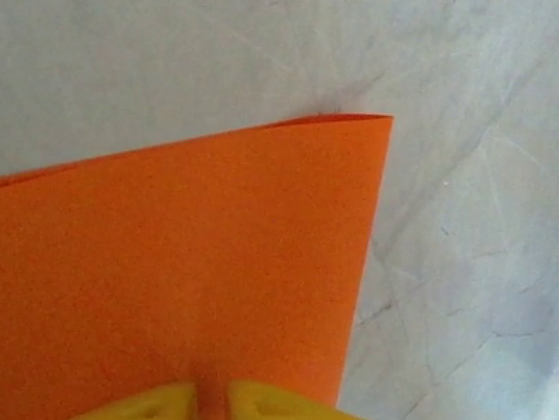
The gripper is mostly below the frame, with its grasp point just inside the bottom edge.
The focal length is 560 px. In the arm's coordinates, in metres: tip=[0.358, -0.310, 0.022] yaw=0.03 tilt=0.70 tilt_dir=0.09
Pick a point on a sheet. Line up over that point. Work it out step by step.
Sheet: pixel (40, 282)
Spot straight below the gripper: (201, 404)
Offset right in the image ≈ -0.025 m
Offset up in the image ≈ 0.035 m
Image right, in the arm's axes = (cos(yaw), sin(yaw)) = (cos(0.03), sin(0.03)) = (1.000, 0.030)
Image up, in the arm's axes = (-sin(yaw), cos(yaw)) = (-0.030, 1.000)
Move = offset right · image right + offset up · image up = -0.025 · (1.000, 0.030) + 0.035 · (-0.030, 1.000) = (-0.026, 0.034) m
New position = tip + move = (0.358, -0.310) + (-0.026, 0.034) = (0.332, -0.276) m
Length of the move = √((-0.026)² + 0.034²) = 0.043 m
Lined up before the move (within 0.02 m)? 0.043 ≥ 0.02, so no
